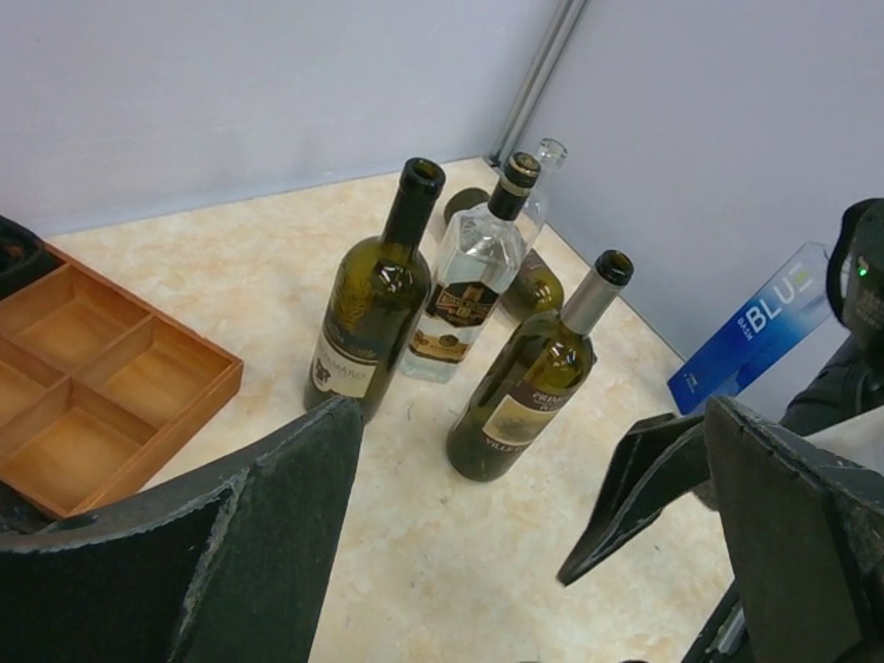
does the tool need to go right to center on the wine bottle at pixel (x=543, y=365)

yes

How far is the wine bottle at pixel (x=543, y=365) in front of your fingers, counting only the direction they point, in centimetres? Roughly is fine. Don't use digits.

twenty-one centimetres

